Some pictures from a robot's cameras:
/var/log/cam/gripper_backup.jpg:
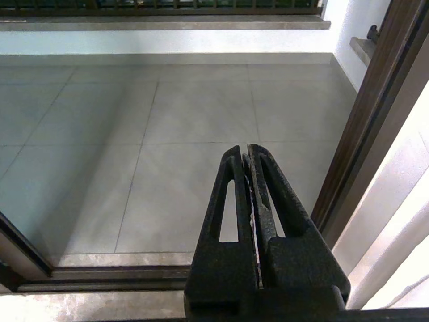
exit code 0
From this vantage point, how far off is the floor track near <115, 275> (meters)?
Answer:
0.97 m
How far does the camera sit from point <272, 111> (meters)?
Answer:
1.56 m
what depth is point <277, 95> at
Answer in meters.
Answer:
1.66 m
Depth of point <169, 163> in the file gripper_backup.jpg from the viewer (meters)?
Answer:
1.33 m
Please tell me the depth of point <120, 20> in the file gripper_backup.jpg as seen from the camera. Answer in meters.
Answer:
1.81 m
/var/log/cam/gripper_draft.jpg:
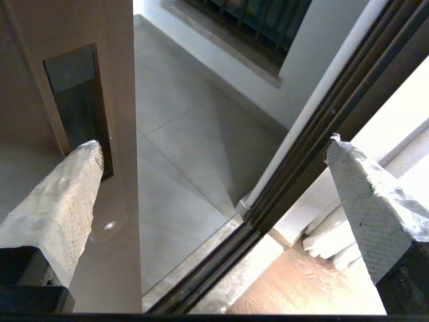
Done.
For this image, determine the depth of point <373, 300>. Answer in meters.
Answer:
1.10 m
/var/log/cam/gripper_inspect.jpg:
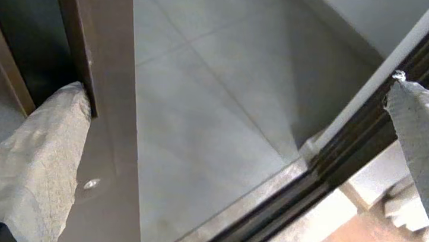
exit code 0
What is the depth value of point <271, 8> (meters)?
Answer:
1.57 m
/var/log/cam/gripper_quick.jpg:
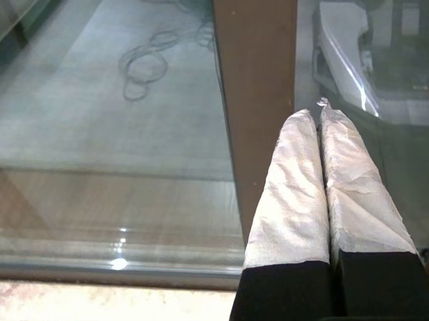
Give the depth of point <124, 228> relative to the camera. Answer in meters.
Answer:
0.96 m
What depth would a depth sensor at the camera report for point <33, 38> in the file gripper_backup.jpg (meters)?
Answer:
1.87 m
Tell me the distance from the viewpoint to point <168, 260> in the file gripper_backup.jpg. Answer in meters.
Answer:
1.02 m
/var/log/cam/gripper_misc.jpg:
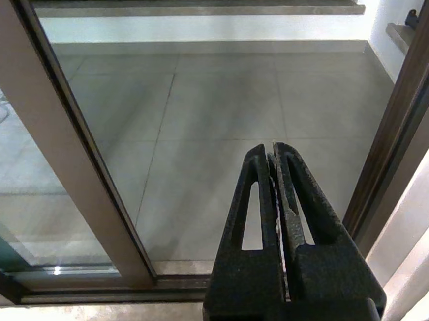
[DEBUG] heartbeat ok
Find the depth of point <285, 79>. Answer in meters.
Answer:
1.69 m
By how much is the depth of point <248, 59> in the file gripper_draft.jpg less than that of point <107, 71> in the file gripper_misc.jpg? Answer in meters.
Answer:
0.39 m
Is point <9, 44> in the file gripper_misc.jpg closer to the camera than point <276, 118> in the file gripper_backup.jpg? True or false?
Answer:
True
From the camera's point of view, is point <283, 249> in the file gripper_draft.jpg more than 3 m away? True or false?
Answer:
False
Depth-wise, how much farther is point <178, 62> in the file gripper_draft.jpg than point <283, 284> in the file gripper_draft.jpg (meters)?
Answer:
0.66 m
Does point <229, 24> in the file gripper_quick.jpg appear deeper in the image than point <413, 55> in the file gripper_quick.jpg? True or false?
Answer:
False
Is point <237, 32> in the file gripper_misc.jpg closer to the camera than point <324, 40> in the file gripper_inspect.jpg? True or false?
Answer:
False
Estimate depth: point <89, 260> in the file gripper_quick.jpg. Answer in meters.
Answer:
1.12 m
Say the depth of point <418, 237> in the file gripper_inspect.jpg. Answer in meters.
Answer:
1.13 m
